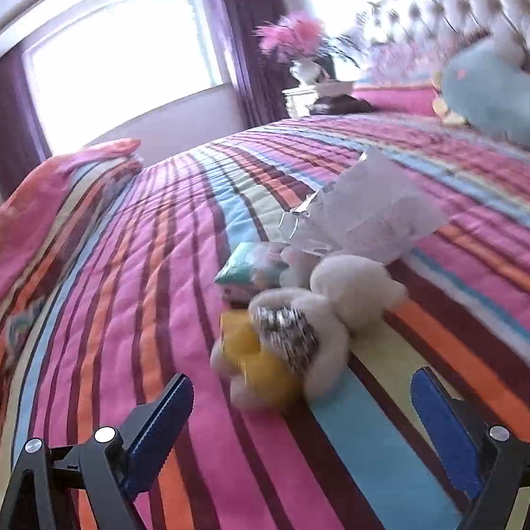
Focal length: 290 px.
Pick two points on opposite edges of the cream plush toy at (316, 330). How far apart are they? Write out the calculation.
Real size ≈ 11.0 cm
Edges: (230, 377), (402, 285)
Size in the image = √((402 - 230)² + (377 - 285)²) = 195 px
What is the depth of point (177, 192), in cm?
49.5
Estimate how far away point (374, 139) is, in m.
0.538
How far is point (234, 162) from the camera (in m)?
0.584
